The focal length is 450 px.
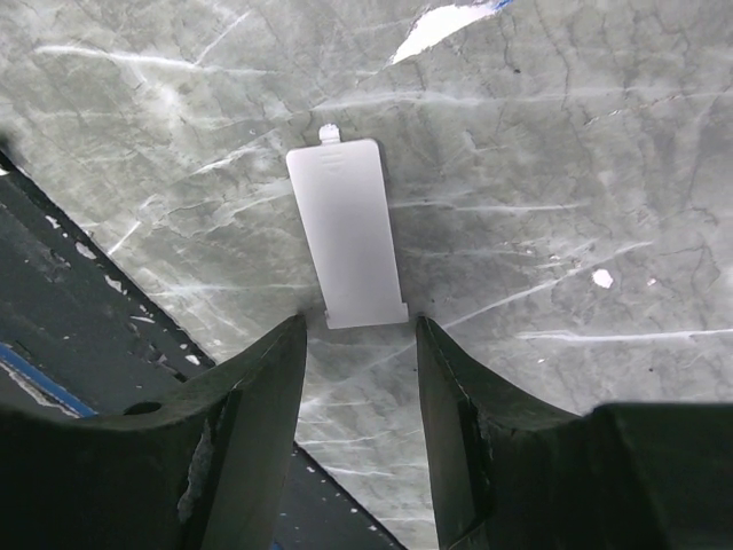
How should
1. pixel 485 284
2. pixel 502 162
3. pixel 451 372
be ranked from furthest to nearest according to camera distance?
pixel 485 284 > pixel 502 162 > pixel 451 372

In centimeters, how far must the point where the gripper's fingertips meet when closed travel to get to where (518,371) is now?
6.1

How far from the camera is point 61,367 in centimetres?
16.7

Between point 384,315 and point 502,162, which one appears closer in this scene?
point 502,162

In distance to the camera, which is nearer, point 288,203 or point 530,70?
point 530,70

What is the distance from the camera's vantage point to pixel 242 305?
149mm

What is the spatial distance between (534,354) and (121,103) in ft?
0.48

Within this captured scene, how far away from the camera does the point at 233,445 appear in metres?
0.08

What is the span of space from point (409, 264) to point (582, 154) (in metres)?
0.06

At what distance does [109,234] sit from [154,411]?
0.08 metres

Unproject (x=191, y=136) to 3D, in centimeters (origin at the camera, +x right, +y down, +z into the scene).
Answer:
(-4.7, -3.5, 11.6)

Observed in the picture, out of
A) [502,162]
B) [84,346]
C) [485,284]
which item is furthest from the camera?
[84,346]

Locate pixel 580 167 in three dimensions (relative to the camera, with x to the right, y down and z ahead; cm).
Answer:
(5.3, -2.7, 11.7)

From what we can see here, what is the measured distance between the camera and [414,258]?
13.5 centimetres

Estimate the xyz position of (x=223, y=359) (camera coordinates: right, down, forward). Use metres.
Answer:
(-0.055, 0.031, 0.165)

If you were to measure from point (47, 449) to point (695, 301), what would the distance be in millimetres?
166

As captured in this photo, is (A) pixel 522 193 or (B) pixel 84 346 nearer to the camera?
(A) pixel 522 193

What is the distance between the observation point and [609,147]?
0.371 ft

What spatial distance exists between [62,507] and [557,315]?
138 mm

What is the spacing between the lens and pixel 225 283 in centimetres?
14.4

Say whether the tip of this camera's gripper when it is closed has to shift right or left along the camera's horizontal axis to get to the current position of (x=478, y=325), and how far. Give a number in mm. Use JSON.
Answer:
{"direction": "right", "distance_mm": 40}

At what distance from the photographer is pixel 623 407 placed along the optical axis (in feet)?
0.11

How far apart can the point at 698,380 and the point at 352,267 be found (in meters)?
0.13

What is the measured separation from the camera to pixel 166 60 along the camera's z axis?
0.343 ft

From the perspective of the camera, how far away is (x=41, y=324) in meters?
0.15

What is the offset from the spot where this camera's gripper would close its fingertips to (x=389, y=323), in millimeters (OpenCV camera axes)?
(10, -2, 2)

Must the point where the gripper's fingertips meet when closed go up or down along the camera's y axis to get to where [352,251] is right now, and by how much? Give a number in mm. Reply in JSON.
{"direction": "up", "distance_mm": 25}
